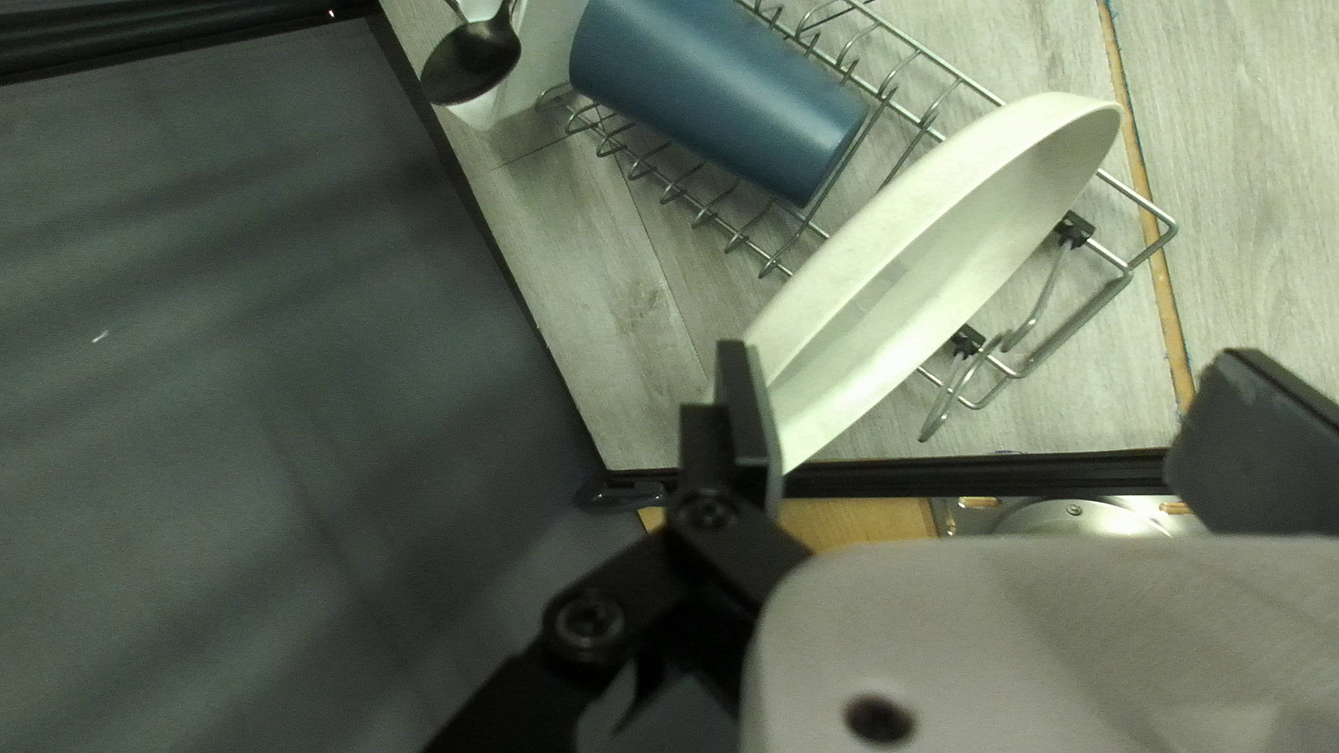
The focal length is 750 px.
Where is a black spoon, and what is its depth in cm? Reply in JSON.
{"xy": [471, 61], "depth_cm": 38.0}
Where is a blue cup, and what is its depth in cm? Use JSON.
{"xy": [681, 61], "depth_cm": 39.3}
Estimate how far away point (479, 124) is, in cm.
46.3
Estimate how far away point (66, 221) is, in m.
0.47
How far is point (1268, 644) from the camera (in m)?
0.07
